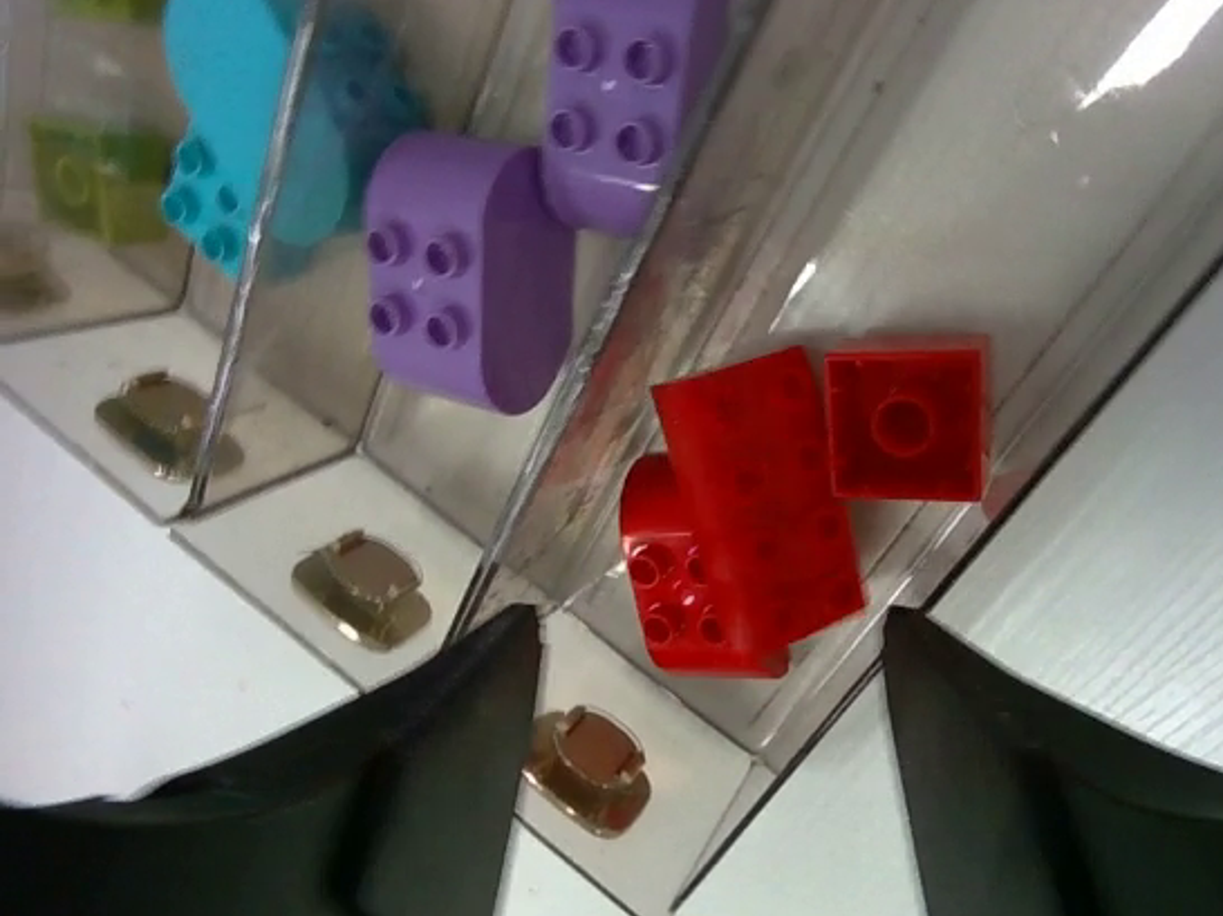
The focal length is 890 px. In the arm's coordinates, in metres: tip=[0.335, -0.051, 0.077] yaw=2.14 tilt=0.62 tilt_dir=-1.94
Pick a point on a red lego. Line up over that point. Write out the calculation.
Red lego: at (908, 410)
Where the gripper would land: (802, 519)
Offset right in the picture ~ 0.020 m
Offset up in the picture ~ 0.026 m
Picture right, in the arm's axes = (cos(yaw), sin(yaw)) = (cos(2.14), sin(2.14)) = (-0.539, 0.842)
Picture up, in the arm's axes = (-sin(yaw), cos(yaw)) = (-0.842, -0.539)
Move = offset right * picture right + offset up * picture up = 0.020 * (-0.539, 0.842) + 0.026 * (-0.842, -0.539) = (-0.033, 0.003) m
New position = tip + move = (0.335, -0.051) + (-0.033, 0.003) = (0.302, -0.048) m
Distance to move = sqrt((-0.033)**2 + 0.003**2) = 0.033 m
Lined up to begin with (within 0.02 m)? 0.033 >= 0.02, so no
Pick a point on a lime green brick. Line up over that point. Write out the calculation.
Lime green brick: at (101, 180)
Where the gripper would land: (802, 519)
Offset right in the picture ~ -0.211 m
Offset up in the picture ~ 0.072 m
Picture right, in the arm's axes = (cos(yaw), sin(yaw)) = (cos(2.14), sin(2.14)) = (-0.539, 0.842)
Picture up, in the arm's axes = (-sin(yaw), cos(yaw)) = (-0.842, -0.539)
Move = offset right * picture right + offset up * picture up = -0.211 * (-0.539, 0.842) + 0.072 * (-0.842, -0.539) = (0.053, -0.216) m
New position = tip + move = (0.335, -0.051) + (0.053, -0.216) = (0.388, -0.267) m
Distance to move = sqrt(0.053**2 + (-0.216)**2) = 0.222 m
Lined up to begin with (within 0.02 m)? 0.222 >= 0.02, so no
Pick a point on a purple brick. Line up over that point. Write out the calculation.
Purple brick: at (471, 254)
Where the gripper would land: (802, 519)
Offset right in the picture ~ -0.071 m
Offset up in the picture ~ 0.055 m
Picture right, in the arm's axes = (cos(yaw), sin(yaw)) = (cos(2.14), sin(2.14)) = (-0.539, 0.842)
Picture up, in the arm's axes = (-sin(yaw), cos(yaw)) = (-0.842, -0.539)
Move = offset right * picture right + offset up * picture up = -0.071 * (-0.539, 0.842) + 0.055 * (-0.842, -0.539) = (-0.008, -0.089) m
New position = tip + move = (0.335, -0.051) + (-0.008, -0.089) = (0.327, -0.140) m
Distance to move = sqrt((-0.008)**2 + (-0.089)**2) = 0.089 m
Lined up to begin with (within 0.02 m)? 0.089 >= 0.02, so no
